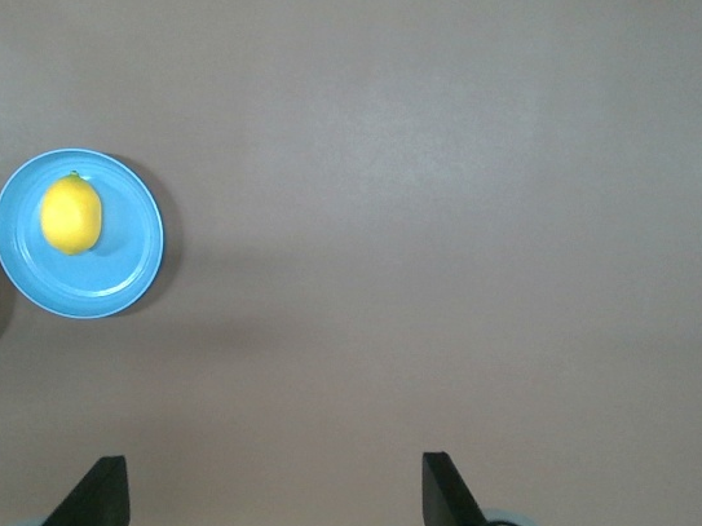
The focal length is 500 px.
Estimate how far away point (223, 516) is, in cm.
65.7
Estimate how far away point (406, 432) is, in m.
0.636
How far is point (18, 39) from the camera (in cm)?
56.7
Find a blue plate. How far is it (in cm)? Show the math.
Pixel: (92, 283)
Endpoints: (78, 149), (78, 317)
Apparent size = 317 - 149 = 168 px
True size ≈ 19.6 cm
Distance from the camera = focal length · true size / apparent size = 500 · 19.6 / 168 = 58.3 cm
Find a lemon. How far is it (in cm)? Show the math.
Pixel: (71, 206)
Endpoints: (71, 172), (71, 253)
Apparent size = 253 - 172 = 81 px
True size ≈ 9.0 cm
Distance from the camera = focal length · true size / apparent size = 500 · 9.0 / 81 = 55.6 cm
